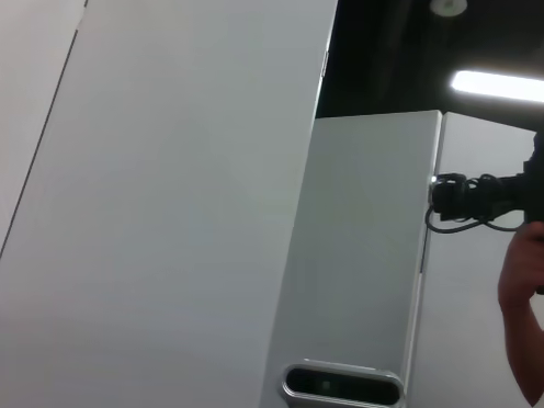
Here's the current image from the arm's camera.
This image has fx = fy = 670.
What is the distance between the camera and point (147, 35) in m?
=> 1.015 m
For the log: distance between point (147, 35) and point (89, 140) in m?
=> 0.193 m
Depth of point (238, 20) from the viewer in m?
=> 1.031 m
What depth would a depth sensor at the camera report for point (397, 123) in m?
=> 1.532 m
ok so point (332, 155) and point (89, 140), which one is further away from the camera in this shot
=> point (332, 155)
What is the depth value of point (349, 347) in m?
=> 1.303 m
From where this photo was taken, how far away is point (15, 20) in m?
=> 0.840 m
